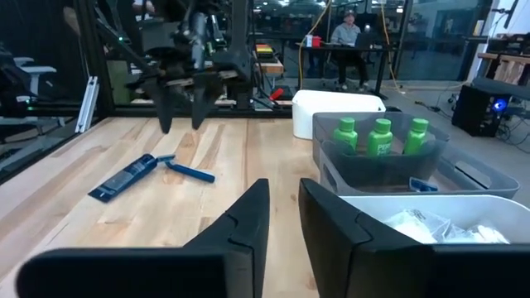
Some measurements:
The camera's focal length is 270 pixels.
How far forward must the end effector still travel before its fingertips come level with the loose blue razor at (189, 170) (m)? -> 0.312 m
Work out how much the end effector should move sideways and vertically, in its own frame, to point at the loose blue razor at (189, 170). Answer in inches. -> Left: 5.3 in, down: 5.5 in
